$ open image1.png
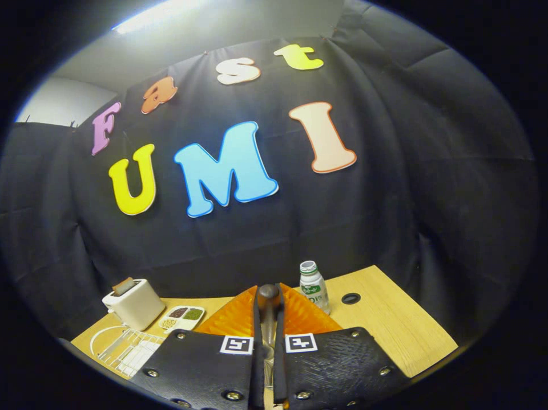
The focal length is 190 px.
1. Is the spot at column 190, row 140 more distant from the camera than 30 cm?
Yes.
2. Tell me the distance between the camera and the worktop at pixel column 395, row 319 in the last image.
28 cm.
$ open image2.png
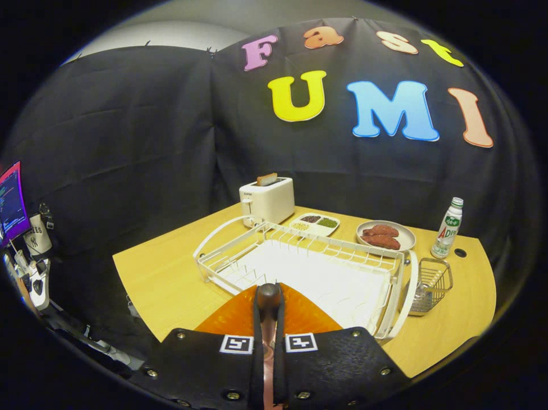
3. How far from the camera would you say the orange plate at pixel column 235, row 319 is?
8 cm.
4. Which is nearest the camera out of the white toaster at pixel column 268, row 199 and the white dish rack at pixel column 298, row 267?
The white dish rack.
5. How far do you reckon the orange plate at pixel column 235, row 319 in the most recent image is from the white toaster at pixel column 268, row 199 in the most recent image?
55 cm.
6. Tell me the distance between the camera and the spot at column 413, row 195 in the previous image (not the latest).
54 cm.
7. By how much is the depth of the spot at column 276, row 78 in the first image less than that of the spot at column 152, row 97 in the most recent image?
11 cm.
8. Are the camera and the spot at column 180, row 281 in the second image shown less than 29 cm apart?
No.
